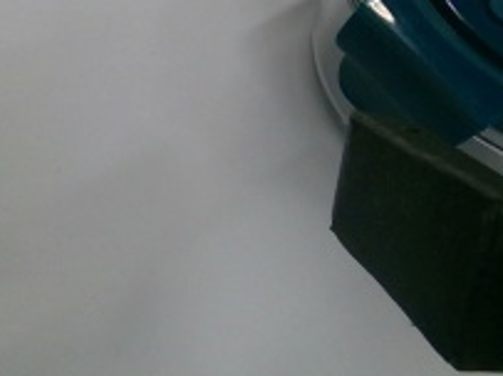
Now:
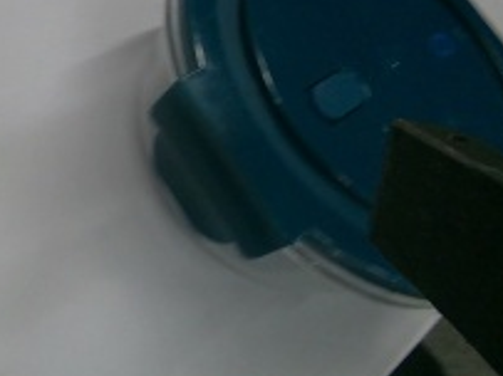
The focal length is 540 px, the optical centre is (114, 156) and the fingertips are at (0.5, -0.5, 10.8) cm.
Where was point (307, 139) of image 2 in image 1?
[490, 42]
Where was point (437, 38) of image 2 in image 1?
out of view
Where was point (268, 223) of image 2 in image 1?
[463, 114]
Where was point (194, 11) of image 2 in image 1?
out of view
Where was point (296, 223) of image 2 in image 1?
[490, 113]
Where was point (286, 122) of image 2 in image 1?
[468, 31]
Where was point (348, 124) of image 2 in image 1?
out of view
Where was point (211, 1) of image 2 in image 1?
out of view
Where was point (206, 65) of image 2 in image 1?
out of view
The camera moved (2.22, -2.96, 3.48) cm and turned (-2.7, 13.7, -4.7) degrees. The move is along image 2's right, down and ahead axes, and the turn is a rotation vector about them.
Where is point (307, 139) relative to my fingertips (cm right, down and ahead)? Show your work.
Same point in image 1: (490, 42)
Lens distortion: small
With the camera's turn undone = (490, 42) rotated by (2.7, -13.7, 4.7) degrees = (333, 54)
Parallax in y = 54 - 139 = -85 px
Pixels from centre = 54 - 156 = -102 px
Depth = (focal length · move down - pixels from centre · move ahead) / parallax = (540 · (-2.96) - (-102) · 3.48) / (-85) = (-1598.4 - (-354.96)) / (-85) = -1243.44 / (-85) = 14.6 cm
Right of the camera = (x - centre x) · depth / focal length = (307 - 114) · 14.6 / 540 = 5.2 cm
Down from the camera = (y - centre y) · depth / focal length = (139 - 156) · 14.6 / 540 = -0.5 cm
Offset = (right, down, depth) - fingertips = (5.2, -0.5, 14.6) - (0.5, -0.5, 10.8) = (4.7, 0.0, 3.8) cm
Would the fingertips close on that exact spot? no
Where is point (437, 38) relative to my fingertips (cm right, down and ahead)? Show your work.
Same point in image 1: out of view, so can't triangulate
Depth ≈ 19.0 cm
Right of the camera = (x - centre x) · depth / focal length = (437 - 114) · 19.0 / 540 = 11.4 cm
Down from the camera = (y - centre y) · depth / focal length = (38 - 156) · 19.0 / 540 = -4.2 cm
Offset = (right, down, depth) - fingertips = (11.4, -4.2, 19.0) - (0.5, -0.5, 10.8) = (10.9, -3.7, 8.2) cm
Would the fingertips close on that exact spot? no
